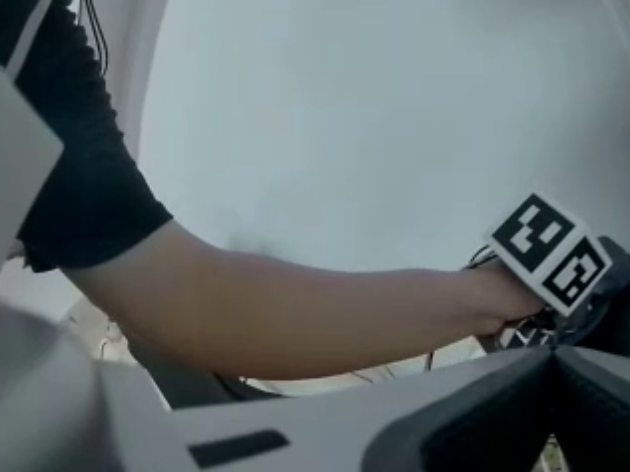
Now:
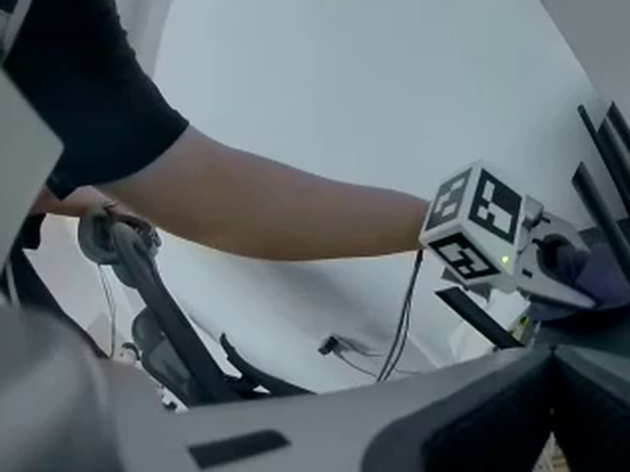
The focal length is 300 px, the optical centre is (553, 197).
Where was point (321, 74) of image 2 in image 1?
[337, 65]
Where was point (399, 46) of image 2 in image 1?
[432, 39]
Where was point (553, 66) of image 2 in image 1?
[609, 77]
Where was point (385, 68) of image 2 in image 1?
[413, 63]
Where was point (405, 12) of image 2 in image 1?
[442, 1]
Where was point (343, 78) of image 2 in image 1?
[363, 71]
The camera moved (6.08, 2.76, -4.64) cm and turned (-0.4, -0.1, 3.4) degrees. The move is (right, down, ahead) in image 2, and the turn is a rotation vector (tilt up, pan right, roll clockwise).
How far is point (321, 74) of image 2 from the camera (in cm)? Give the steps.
Same point in image 1: (337, 65)
Lens distortion: too large to triangulate
Depth by eye ≈ 41.0 cm
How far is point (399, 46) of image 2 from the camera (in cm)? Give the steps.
Same point in image 1: (432, 39)
Lens distortion: too large to triangulate
Depth by eye ≈ 39.2 cm
